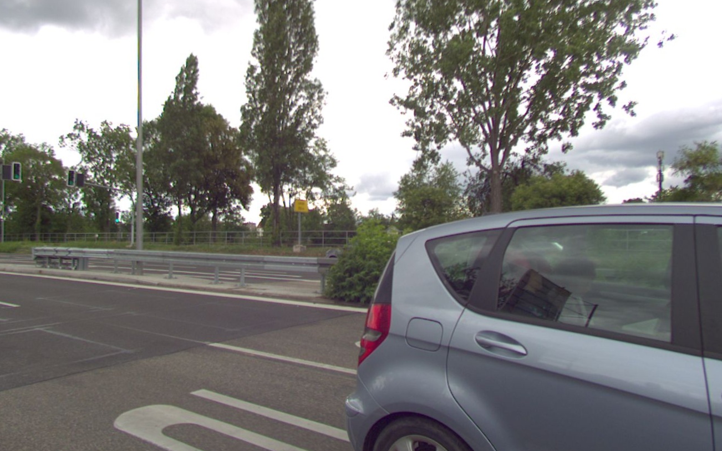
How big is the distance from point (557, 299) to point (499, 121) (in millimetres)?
30638

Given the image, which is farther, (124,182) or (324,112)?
(124,182)

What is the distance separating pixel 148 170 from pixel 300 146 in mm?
21377

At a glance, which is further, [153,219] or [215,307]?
[153,219]

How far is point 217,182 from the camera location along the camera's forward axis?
48.5 meters

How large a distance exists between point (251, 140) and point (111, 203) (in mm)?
35508

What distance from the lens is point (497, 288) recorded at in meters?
4.00

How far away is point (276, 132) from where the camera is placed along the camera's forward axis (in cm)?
3909

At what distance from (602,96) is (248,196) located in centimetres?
3034

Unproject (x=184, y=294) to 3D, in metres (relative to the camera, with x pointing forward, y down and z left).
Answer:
(12.61, 1.56, 4.12)

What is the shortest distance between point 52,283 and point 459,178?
33.0 meters

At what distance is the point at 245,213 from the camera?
5247 cm

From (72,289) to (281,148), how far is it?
23.8m

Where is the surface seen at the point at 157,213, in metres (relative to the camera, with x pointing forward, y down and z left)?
(55.80, -1.16, 21.14)

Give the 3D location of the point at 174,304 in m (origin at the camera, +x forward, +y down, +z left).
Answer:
(10.85, 1.56, 3.77)

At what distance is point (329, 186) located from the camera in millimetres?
44218

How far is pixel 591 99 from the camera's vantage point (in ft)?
91.4

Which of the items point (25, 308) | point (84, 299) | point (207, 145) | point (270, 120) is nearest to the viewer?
point (25, 308)

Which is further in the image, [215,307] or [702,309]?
[215,307]

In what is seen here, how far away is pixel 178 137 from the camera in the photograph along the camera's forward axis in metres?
43.4

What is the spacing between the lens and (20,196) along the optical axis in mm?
73746

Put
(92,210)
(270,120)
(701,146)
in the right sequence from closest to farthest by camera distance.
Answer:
(701,146) → (270,120) → (92,210)

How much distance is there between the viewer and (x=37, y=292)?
1341 centimetres
